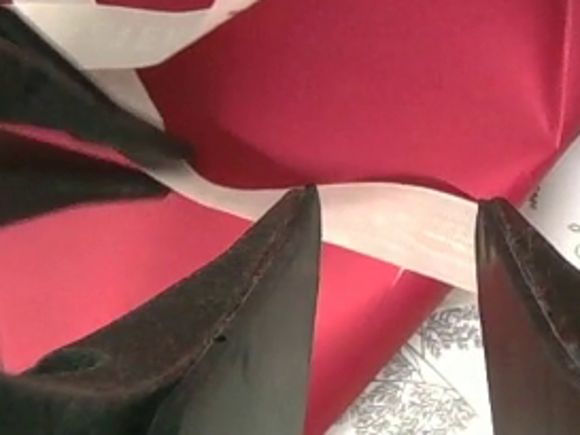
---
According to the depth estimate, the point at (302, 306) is 5 inches from the camera.
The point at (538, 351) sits 3 inches from the camera.
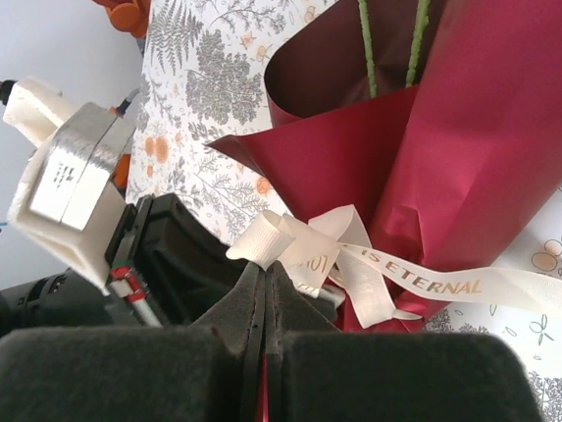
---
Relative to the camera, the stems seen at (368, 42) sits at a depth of 10 inches.
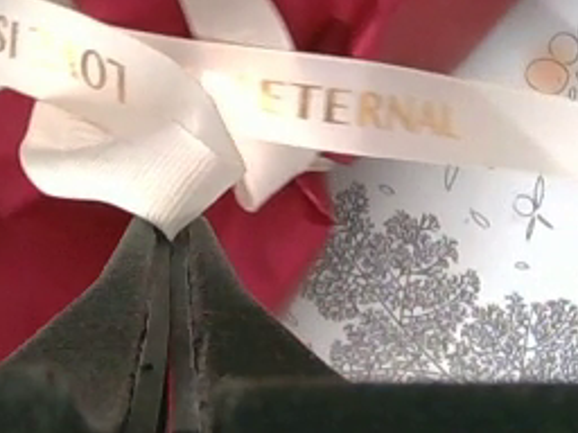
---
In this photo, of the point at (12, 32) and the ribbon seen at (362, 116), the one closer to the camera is the point at (12, 32).
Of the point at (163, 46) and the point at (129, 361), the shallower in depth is the point at (129, 361).
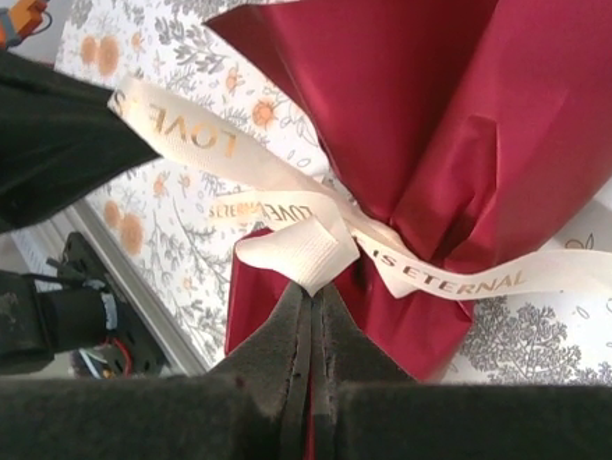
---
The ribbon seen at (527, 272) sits 10 inches from the camera.
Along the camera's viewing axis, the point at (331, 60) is 9 inches out.
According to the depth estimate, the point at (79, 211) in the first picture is 12 inches from the camera.
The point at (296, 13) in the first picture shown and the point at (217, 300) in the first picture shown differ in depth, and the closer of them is the point at (217, 300) in the first picture shown.
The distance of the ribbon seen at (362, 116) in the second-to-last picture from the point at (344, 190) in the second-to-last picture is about 4 inches.
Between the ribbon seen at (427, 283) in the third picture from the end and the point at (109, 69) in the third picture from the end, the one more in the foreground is the ribbon seen at (427, 283) in the third picture from the end.
